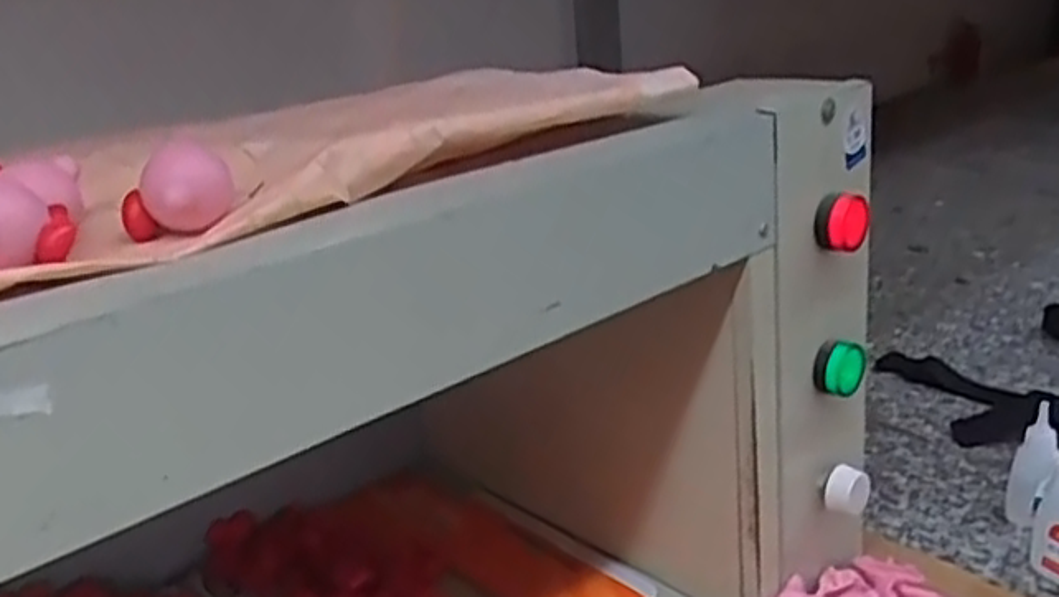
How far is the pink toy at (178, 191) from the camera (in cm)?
31.5
